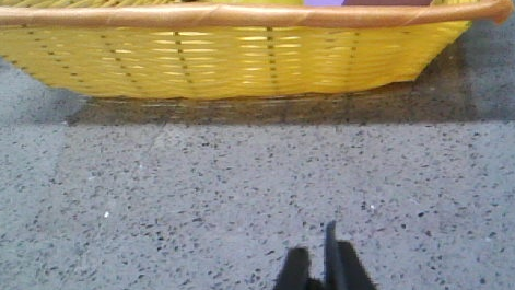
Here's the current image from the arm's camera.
Query: If the gripper were moved 0.4 m forward, would its fingertips pass beyond the yellow basket at (92, 21)?
A: No
B: Yes
Result: B
Query: Should the yellow basket at (92, 21) go left or right if it is to be horizontally centred in this photo?
A: left
B: right
Result: B
Query: If the gripper has to reach the yellow basket at (92, 21), which way should it move vertically in the image, up or down?
A: up
B: down
Result: A
